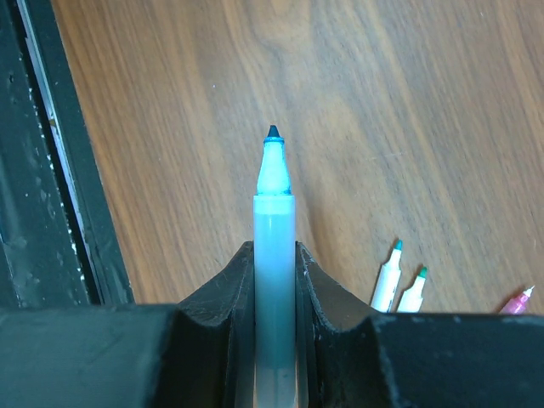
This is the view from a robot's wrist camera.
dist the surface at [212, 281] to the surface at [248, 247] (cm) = 3.7
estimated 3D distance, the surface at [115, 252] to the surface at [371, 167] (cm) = 20.8
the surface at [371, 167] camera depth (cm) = 22.8
